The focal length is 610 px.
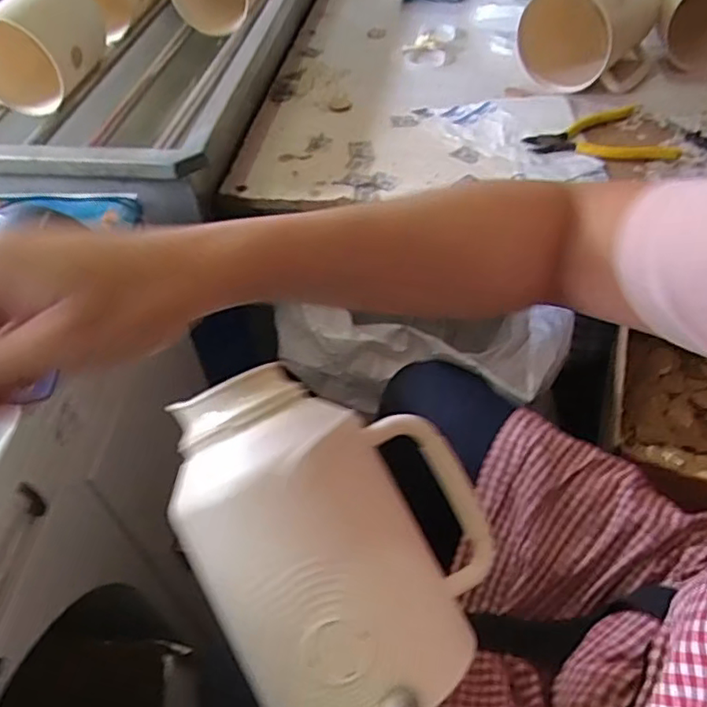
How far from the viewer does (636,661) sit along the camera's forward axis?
1.408 feet

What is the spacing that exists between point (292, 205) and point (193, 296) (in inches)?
19.24

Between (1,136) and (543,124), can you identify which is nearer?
(543,124)

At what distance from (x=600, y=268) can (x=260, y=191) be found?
0.48 m

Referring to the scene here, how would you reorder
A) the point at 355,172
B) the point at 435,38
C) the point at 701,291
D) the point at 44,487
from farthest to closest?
the point at 435,38, the point at 355,172, the point at 44,487, the point at 701,291

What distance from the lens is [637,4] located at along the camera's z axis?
879 mm

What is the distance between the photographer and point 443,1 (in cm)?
109.2

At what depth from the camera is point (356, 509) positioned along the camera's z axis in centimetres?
36.1

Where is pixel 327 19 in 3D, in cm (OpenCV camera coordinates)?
(-4.8, -60.1, 108.8)

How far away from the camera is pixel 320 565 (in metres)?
0.33

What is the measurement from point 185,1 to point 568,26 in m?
0.66

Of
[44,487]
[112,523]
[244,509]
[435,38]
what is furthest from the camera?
[435,38]

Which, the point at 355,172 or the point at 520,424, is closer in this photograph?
the point at 520,424

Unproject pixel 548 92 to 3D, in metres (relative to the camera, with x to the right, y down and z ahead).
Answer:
(0.273, -0.366, 0.850)

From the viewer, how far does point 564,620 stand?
52.3 centimetres

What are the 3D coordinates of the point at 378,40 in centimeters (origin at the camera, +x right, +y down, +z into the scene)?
(4.2, -52.6, 101.8)

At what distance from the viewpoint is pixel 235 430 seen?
36.0 centimetres

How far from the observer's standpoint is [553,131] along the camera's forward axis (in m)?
0.78

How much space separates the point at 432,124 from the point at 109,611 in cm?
71.2

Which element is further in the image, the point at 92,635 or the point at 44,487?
the point at 92,635

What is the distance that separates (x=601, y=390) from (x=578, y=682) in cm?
60.1

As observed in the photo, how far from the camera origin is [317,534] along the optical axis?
33.4 centimetres

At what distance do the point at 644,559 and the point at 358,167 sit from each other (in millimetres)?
530
